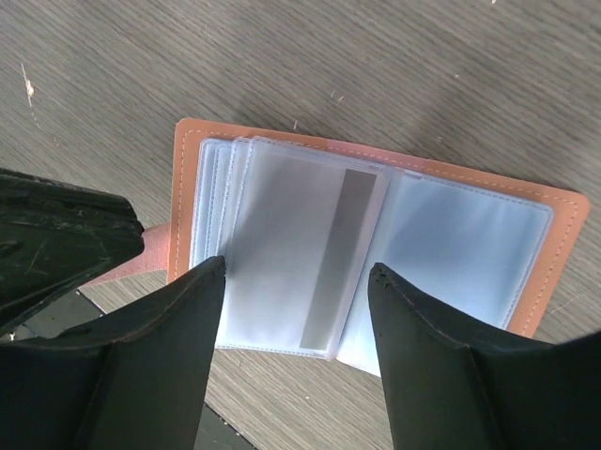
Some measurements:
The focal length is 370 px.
In camera coordinates, pixel (568, 63) has a depth of 12.3 cm.
In camera coordinates, pixel (442, 292) has a depth of 14.7 cm.
In camera coordinates, pixel (112, 282) has a depth of 23.0 cm.
In camera coordinates, pixel (249, 134) has a depth of 14.5 cm.
